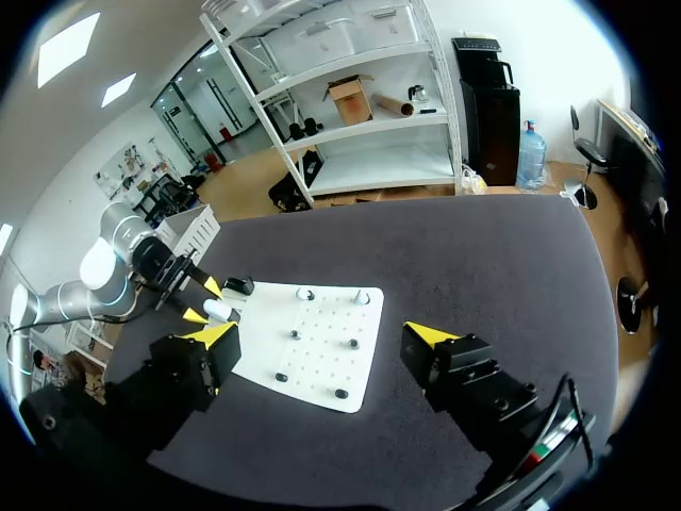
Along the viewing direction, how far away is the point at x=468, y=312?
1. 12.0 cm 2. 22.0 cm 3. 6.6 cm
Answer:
2. 22.0 cm
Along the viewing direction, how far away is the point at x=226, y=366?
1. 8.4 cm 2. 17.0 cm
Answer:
1. 8.4 cm
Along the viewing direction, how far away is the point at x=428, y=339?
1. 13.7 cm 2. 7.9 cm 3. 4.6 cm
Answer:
2. 7.9 cm
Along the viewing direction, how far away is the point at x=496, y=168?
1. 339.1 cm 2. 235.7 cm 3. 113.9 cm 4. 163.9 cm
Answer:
3. 113.9 cm
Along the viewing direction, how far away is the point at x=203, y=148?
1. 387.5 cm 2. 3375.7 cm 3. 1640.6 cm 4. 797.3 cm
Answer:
1. 387.5 cm
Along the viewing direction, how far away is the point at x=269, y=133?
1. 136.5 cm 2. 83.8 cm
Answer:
1. 136.5 cm
